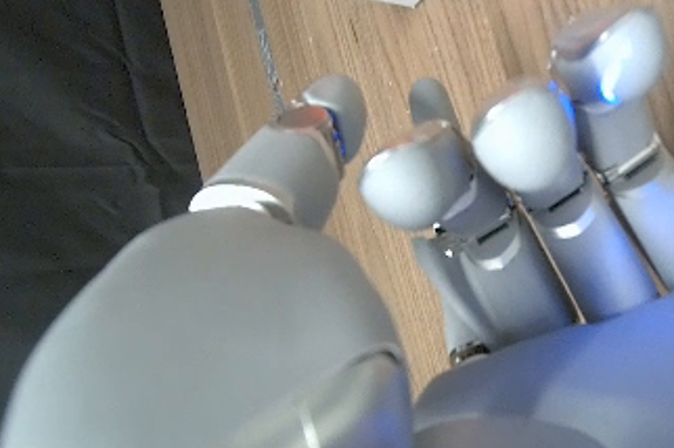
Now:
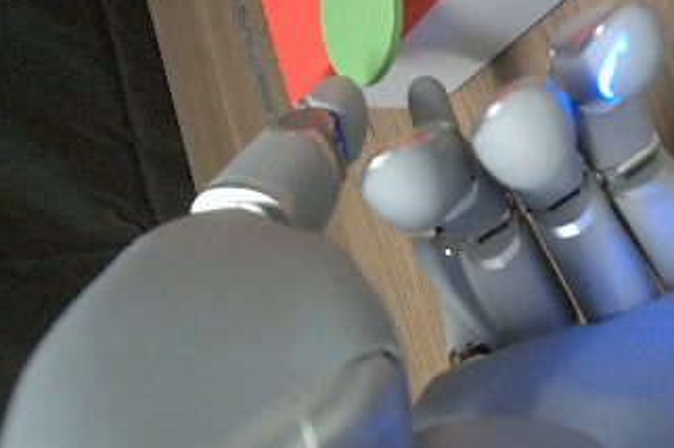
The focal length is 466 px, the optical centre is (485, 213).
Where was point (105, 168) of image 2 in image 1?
[97, 85]
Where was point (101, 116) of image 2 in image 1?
[94, 33]
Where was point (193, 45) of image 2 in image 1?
out of view
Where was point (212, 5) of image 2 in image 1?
out of view
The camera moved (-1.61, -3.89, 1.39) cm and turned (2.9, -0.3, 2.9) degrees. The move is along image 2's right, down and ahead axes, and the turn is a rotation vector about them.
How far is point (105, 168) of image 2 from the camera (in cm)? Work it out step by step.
Same point in image 1: (97, 85)
Lens distortion: small, but non-square pixels can throw off triangulation
Depth ≈ 55.1 cm
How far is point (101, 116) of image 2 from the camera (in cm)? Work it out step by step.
Same point in image 1: (94, 33)
Lens distortion: small, but non-square pixels can throw off triangulation
Depth ≈ 56.4 cm
